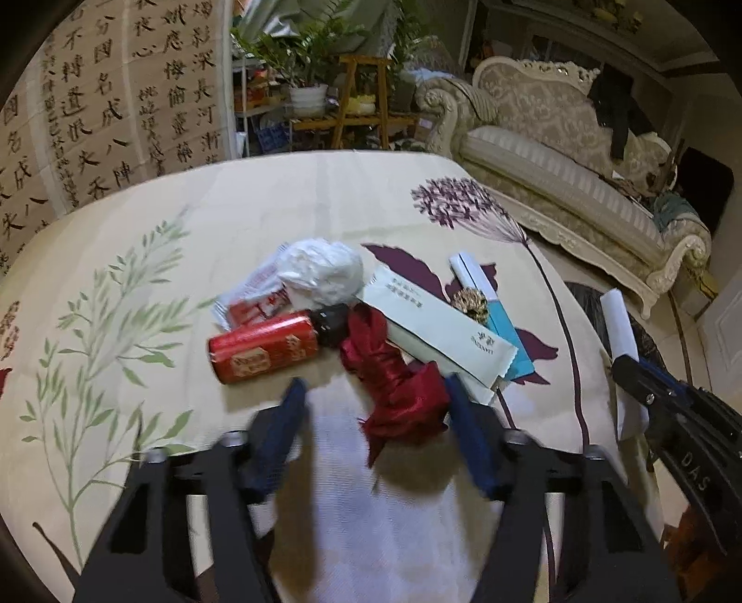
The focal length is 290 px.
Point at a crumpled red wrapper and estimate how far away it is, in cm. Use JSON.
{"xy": [394, 371], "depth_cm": 11.9}
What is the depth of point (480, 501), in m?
0.100
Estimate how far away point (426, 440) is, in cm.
10.9
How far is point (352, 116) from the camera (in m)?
0.950
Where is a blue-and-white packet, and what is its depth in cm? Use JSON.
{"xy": [503, 325], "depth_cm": 15.7}
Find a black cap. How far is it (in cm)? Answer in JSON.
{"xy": [331, 325], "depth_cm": 13.2}
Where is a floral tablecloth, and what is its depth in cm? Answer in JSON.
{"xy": [241, 204], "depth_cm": 23.0}
